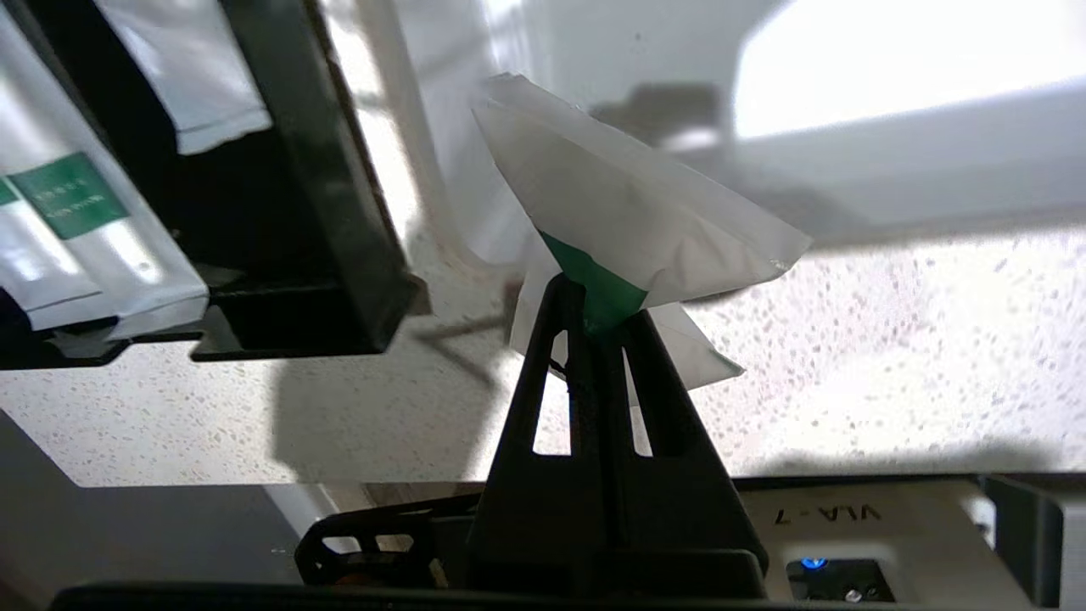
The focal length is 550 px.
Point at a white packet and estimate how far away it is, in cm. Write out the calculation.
Pixel: (65, 175)
Opposite edges: (36, 209), (110, 155)
Apparent size = √((110 - 36)² + (209 - 155)²) = 92 px
Real size ≈ 3.4 cm
Depth = focal length × real size / apparent size = 550 × 3.4 / 92 = 20.3 cm
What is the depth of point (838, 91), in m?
0.254
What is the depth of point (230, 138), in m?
0.206
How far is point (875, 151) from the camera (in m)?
0.255
